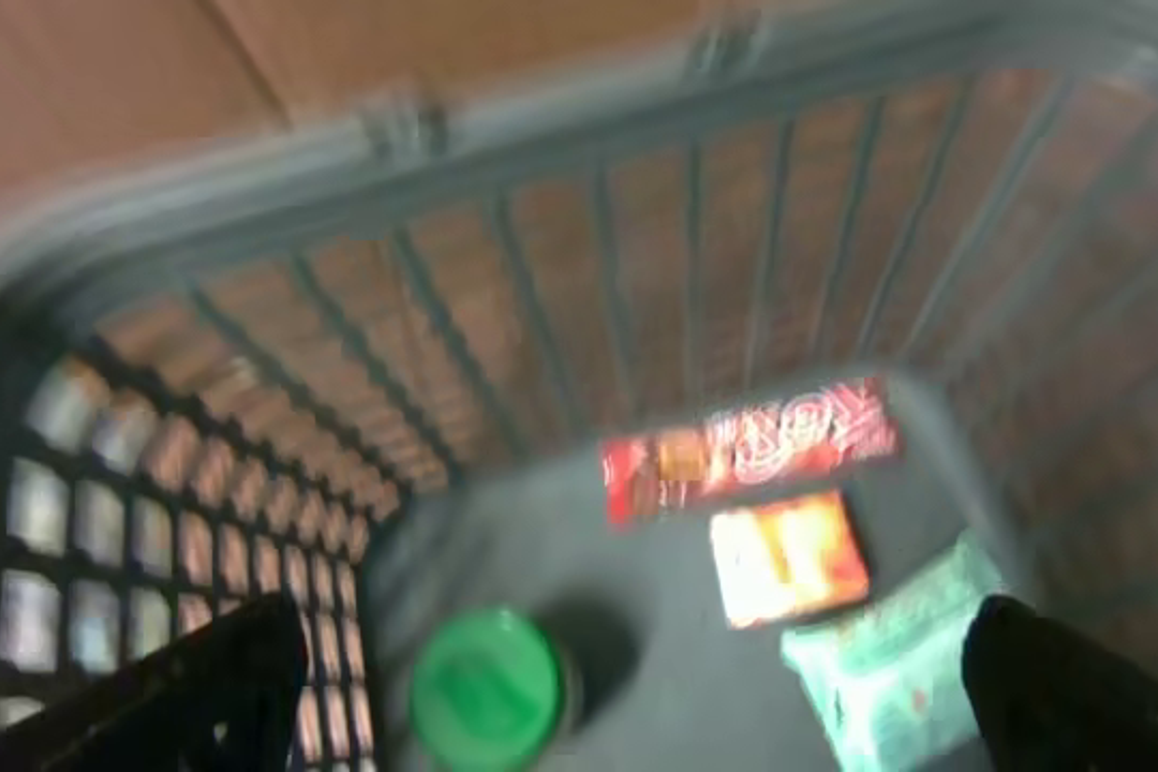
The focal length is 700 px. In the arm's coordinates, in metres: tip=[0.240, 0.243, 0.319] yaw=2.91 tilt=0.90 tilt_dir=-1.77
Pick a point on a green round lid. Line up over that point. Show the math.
Green round lid: at (487, 685)
Going straight down, the gripper lands at: (647, 693)
Error right in the image ≈ -0.068 m
Error up in the image ≈ 0.001 m
Image right, in the arm's axes = (cos(yaw), sin(yaw)) = (cos(2.91), sin(2.91)) = (-0.973, 0.230)
Image up, in the arm's axes = (-sin(yaw), cos(yaw)) = (-0.230, -0.973)
Move = error right × image right + error up × image up = -0.068 × (-0.973, 0.230) + 0.001 × (-0.230, -0.973) = (0.066, -0.017) m
Goal = tip + move = (0.240, 0.243) + (0.066, -0.017) = (0.306, 0.226) m
Distance to move = √(0.066² + (-0.017)²) = 0.068 m
Already lined up (within 0.02 m)? 0.068 ≥ 0.02, so no
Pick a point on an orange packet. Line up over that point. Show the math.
Orange packet: at (790, 560)
Going straight down, the gripper lands at: (647, 693)
Error right in the image ≈ 0.075 m
Error up in the image ≈ 0.064 m
Image right, in the arm's axes = (cos(yaw), sin(yaw)) = (cos(2.91), sin(2.91)) = (-0.973, 0.230)
Image up, in the arm's axes = (-sin(yaw), cos(yaw)) = (-0.230, -0.973)
Move = error right × image right + error up × image up = 0.075 × (-0.973, 0.230) + 0.064 × (-0.230, -0.973) = (-0.088, -0.045) m
Goal = tip + move = (0.240, 0.243) + (-0.088, -0.045) = (0.152, 0.198) m
Distance to move = √((-0.088)² + (-0.045)²) = 0.099 m
Already lined up (within 0.02 m)? 0.099 ≥ 0.02, so no
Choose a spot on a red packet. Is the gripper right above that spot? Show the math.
Red packet: at (747, 447)
Going straight down, the gripper lands at: (647, 693)
Error right in the image ≈ 0.059 m
Error up in the image ≈ 0.132 m
Image right, in the arm's axes = (cos(yaw), sin(yaw)) = (cos(2.91), sin(2.91)) = (-0.973, 0.230)
Image up, in the arm's axes = (-sin(yaw), cos(yaw)) = (-0.230, -0.973)
Move = error right × image right + error up × image up = 0.059 × (-0.973, 0.230) + 0.132 × (-0.230, -0.973) = (-0.088, -0.115) m
Goal = tip + move = (0.240, 0.243) + (-0.088, -0.115) = (0.152, 0.128) m
Distance to move = √((-0.088)² + (-0.115)²) = 0.145 m
Lined up (within 0.02 m)? 0.145 ≥ 0.02, so no
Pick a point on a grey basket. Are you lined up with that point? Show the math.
Grey basket: at (580, 131)
Going straight down, the gripper lands at: (647, 693)
Error right in the image ≈ -0.018 m
Error up in the image ≈ 0.161 m
Image right, in the arm's axes = (cos(yaw), sin(yaw)) = (cos(2.91), sin(2.91)) = (-0.973, 0.230)
Image up, in the arm's axes = (-sin(yaw), cos(yaw)) = (-0.230, -0.973)
Move = error right × image right + error up × image up = -0.018 × (-0.973, 0.230) + 0.161 × (-0.230, -0.973) = (-0.020, -0.161) m
Goal = tip + move = (0.240, 0.243) + (-0.020, -0.161) = (0.220, 0.082) m
Distance to move = √((-0.020)² + (-0.161)²) = 0.162 m
Lined up (within 0.02 m)? 0.162 ≥ 0.02, so no
